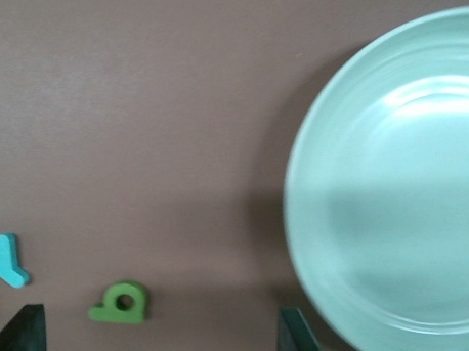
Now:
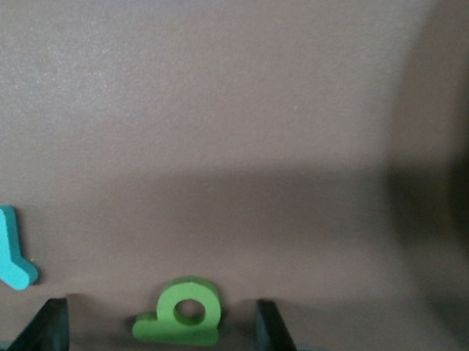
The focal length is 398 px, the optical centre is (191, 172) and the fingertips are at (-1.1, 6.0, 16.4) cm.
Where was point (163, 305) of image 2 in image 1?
[108, 298]
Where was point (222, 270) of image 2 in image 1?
[145, 272]
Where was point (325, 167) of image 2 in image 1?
[210, 200]
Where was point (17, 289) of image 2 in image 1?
[15, 287]
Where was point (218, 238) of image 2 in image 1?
[143, 254]
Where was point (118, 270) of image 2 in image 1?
[80, 275]
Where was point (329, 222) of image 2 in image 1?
[211, 237]
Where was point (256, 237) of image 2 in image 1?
[166, 252]
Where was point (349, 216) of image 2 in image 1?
[224, 232]
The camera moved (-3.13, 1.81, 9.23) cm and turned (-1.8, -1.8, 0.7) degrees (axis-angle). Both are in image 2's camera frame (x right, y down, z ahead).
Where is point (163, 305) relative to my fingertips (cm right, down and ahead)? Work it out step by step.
Match in image 1: (108, 298)
Lens distortion: small
Without the rotation = (108, 298) rotated by (1.8, 1.8, -0.7) degrees = (123, 285)
Parallax in x = 123 - 163 = -40 px
Pixels from centre = 123 - 191 = -68 px
Depth = (focal length * move right - pixels from centre * move ahead) / parallax = (398 * (-3.13) - (-68) * 9.23) / (-40) = (-1245.74 - (-627.64)) / (-40) = -618.1 / (-40) = 15.5 cm
Right of the camera = (x - centre x) * depth / focal length = (163 - 191) * 15.5 / 398 = -1.1 cm
Down from the camera = (y - centre y) * depth / focal length = (305 - 172) * 15.5 / 398 = 5.2 cm
From the fingertips = (right, down, depth) - fingertips = (-1.1, 5.2, 15.5) - (-1.1, 6.0, 16.4) = (0.0, -0.8, -0.9) cm
Would the fingertips close on that exact spot? yes
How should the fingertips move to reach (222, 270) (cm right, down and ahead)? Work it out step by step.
Match in image 1: (145, 272)
Lens distortion: small
Without the rotation = (145, 272) rotated by (1.8, 1.8, -0.7) degrees = (159, 259)
Parallax in x = 159 - 222 = -63 px
Pixels from centre = 159 - 191 = -32 px
Depth = (focal length * move right - pixels from centre * move ahead) / parallax = (398 * (-3.13) - (-32) * 9.23) / (-63) = (-1245.74 - (-295.36)) / (-63) = -950.38 / (-63) = 15.1 cm
Right of the camera = (x - centre x) * depth / focal length = (222 - 191) * 15.1 / 398 = 1.2 cm
Down from the camera = (y - centre y) * depth / focal length = (270 - 172) * 15.1 / 398 = 3.7 cm
From the fingertips = (right, down, depth) - fingertips = (1.2, 3.7, 15.1) - (-1.1, 6.0, 16.4) = (2.3, -2.3, -1.3) cm
Would the fingertips close on that exact spot? no
